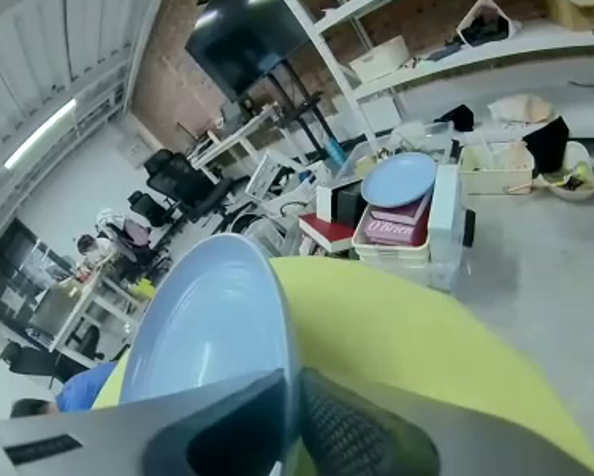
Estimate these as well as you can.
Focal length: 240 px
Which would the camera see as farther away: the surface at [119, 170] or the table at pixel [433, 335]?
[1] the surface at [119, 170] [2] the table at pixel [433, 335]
1
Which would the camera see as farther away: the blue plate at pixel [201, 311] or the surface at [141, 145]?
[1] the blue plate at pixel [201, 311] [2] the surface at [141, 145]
2
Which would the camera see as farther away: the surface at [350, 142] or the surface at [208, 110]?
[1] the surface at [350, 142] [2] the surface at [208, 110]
2
